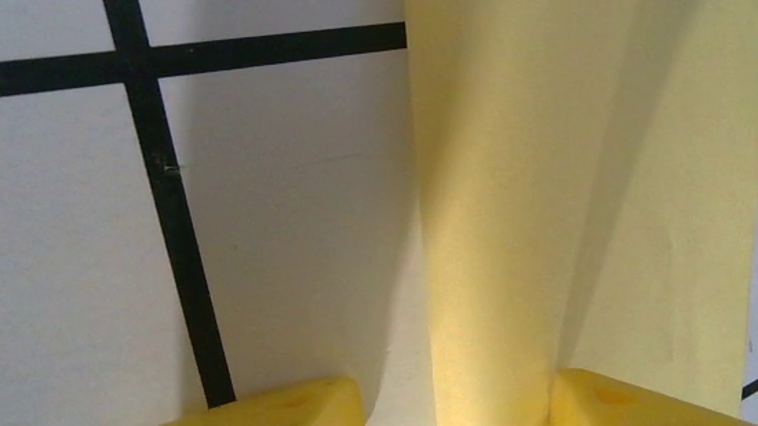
Q: Which direction along the image's vertical axis must the gripper shift to point at the paper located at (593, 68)?
A: Up
Q: Along the gripper's forward direction, how far do the fingertips have left to the paper?
A: 1.2 inches
Q: For alignment with the paper, would you move the gripper left or right?
A: Right
